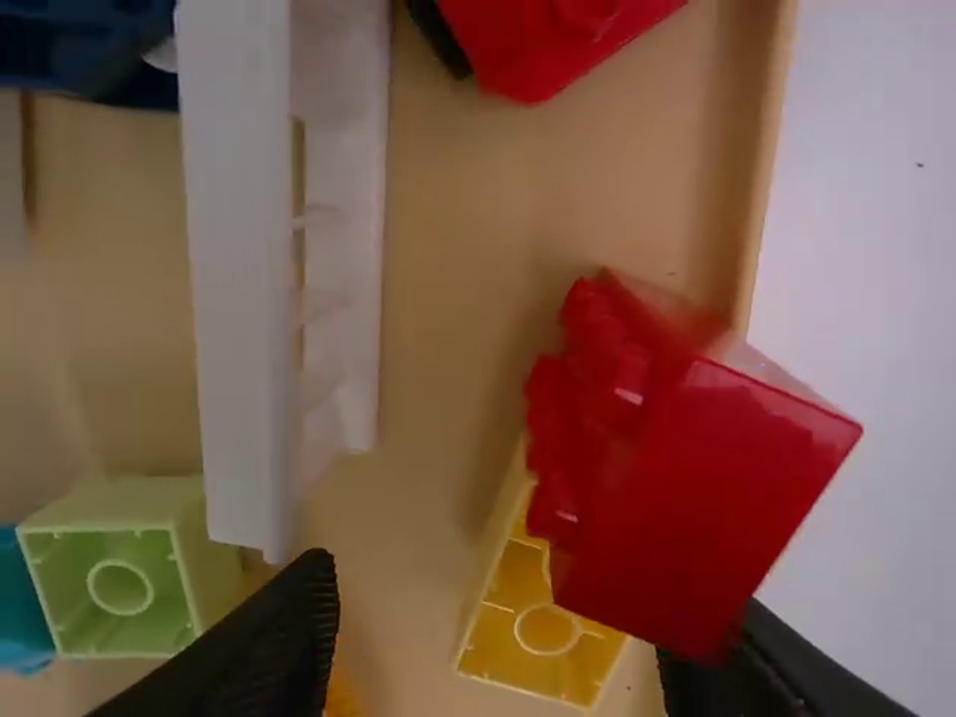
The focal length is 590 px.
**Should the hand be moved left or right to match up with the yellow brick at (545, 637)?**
Right

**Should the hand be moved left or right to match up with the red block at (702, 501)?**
Right

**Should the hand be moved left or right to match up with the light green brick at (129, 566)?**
Left

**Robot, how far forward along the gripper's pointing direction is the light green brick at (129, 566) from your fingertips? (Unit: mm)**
16 mm

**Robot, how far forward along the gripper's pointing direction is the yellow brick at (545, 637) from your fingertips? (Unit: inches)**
0.5 in

